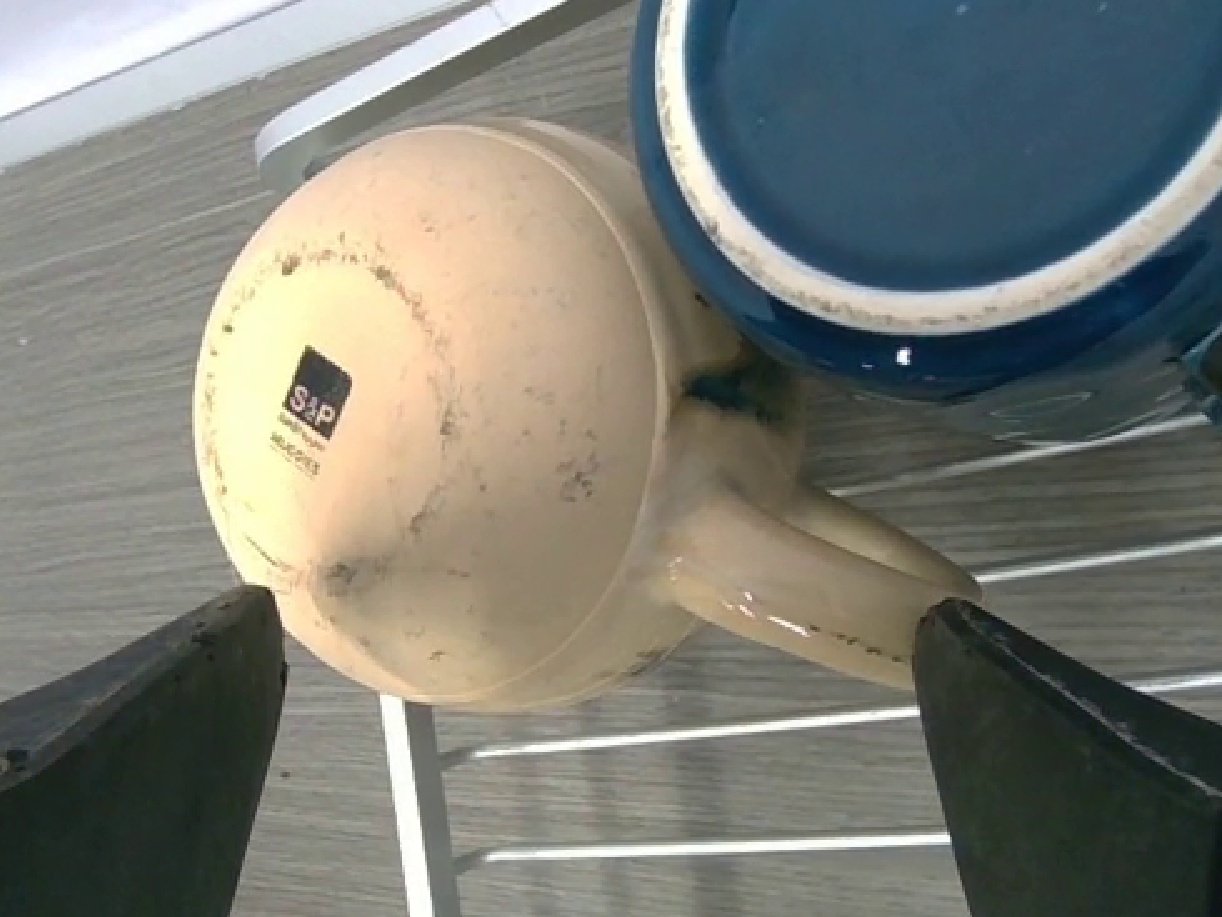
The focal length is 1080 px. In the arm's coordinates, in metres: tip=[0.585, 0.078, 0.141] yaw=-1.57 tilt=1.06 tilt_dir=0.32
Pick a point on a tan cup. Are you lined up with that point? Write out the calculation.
Tan cup: at (501, 436)
Going straight down, the gripper lands at: (615, 618)
Gap right in the picture ≈ -0.007 m
Gap up in the picture ≈ 0.025 m
Picture right, in the arm's axes = (cos(yaw), sin(yaw)) = (cos(-1.57), sin(-1.57)) = (0.001, -1.000)
Picture up, in the arm's axes = (-sin(yaw), cos(yaw)) = (1.000, 0.001)
Move = gap right × picture right + gap up × picture up = -0.007 × (0.001, -1.000) + 0.025 × (1.000, 0.001) = (0.025, 0.007) m
Target = tip + move = (0.585, 0.078) + (0.025, 0.007) = (0.610, 0.085) m
Distance to move = √(0.025² + 0.007²) = 0.026 m
Lined up (within 0.02 m)? 0.026 ≥ 0.02, so no
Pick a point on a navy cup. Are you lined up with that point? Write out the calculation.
Navy cup: at (1008, 86)
Going straight down, the gripper lands at: (615, 618)
Gap right in the picture ≈ 0.059 m
Gap up in the picture ≈ 0.057 m
Picture right, in the arm's axes = (cos(yaw), sin(yaw)) = (cos(-1.57), sin(-1.57)) = (0.001, -1.000)
Picture up, in the arm's axes = (-sin(yaw), cos(yaw)) = (1.000, 0.001)
Move = gap right × picture right + gap up × picture up = 0.059 × (0.001, -1.000) + 0.057 × (1.000, 0.001) = (0.057, -0.059) m
Target = tip + move = (0.585, 0.078) + (0.057, -0.059) = (0.642, 0.019) m
Distance to move = √(0.057² + (-0.059)²) = 0.082 m
Lined up (within 0.02 m)? 0.082 ≥ 0.02, so no
